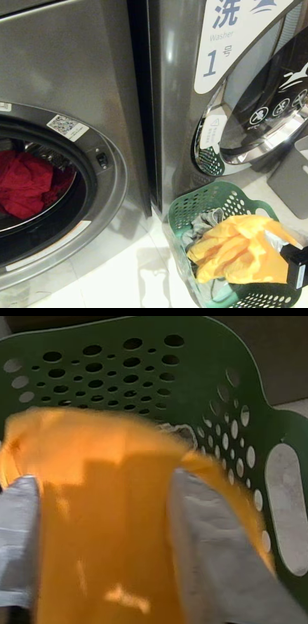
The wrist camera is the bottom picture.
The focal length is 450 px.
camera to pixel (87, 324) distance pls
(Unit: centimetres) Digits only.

47.0

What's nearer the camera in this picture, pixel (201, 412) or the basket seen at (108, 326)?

basket seen at (108, 326)

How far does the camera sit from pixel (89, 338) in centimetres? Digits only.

46.7

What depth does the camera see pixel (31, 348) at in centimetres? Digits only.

46.4

